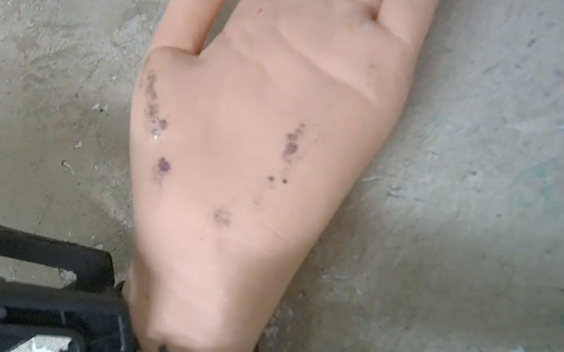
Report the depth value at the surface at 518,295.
5.1 inches.
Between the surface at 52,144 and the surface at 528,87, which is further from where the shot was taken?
The surface at 52,144.
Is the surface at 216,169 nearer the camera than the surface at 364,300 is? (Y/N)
Y.
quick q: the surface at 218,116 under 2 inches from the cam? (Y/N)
N.
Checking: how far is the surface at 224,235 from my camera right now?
4.4 inches.
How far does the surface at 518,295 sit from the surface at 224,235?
3.2 inches.
